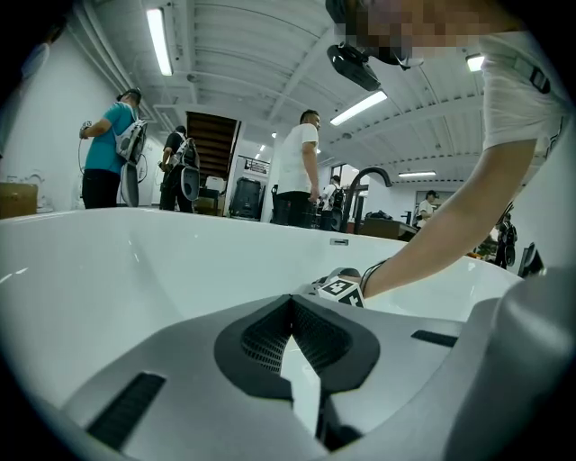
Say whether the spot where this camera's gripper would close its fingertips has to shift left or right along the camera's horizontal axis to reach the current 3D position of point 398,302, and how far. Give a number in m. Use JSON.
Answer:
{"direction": "right", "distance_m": 0.852}

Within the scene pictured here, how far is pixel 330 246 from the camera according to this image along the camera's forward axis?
0.511 meters

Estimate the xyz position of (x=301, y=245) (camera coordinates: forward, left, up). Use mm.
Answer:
(459, -51, -62)

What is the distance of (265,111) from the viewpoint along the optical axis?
2.411 metres

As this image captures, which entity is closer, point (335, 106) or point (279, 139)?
point (335, 106)

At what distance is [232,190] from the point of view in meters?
3.072

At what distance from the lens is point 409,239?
1481mm

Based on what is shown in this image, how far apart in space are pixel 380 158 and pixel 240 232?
4.728 meters

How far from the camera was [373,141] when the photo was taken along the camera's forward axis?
106.58 inches

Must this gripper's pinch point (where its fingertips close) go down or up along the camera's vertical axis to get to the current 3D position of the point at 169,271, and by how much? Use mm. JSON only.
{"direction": "down", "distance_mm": 66}

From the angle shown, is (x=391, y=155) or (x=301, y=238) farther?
(x=391, y=155)

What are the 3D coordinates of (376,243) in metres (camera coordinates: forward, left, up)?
(0.650, -0.485, -0.089)

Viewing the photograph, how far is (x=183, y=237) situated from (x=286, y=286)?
1.189ft

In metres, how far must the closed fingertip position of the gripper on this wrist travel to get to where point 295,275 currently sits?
0.375

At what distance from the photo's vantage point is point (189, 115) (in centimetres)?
220.3

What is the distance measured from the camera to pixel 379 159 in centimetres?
343.9

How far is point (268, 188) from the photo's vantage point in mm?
2831

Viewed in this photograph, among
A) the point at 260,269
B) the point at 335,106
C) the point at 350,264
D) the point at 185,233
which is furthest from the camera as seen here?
the point at 335,106

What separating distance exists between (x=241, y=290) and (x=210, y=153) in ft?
13.708

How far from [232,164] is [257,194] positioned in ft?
2.887

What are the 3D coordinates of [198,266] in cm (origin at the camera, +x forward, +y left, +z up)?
(32.6, 24.4, -11.0)

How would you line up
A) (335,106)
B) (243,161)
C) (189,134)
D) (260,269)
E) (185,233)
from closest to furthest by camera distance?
(185,233) → (260,269) → (335,106) → (189,134) → (243,161)

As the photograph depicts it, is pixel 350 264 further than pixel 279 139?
No

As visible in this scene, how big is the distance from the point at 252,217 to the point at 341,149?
3186 millimetres

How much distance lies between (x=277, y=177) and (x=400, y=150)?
3291mm

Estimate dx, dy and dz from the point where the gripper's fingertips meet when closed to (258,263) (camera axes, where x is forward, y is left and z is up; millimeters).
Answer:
(293, 95, -58)

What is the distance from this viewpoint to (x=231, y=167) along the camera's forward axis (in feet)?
8.850
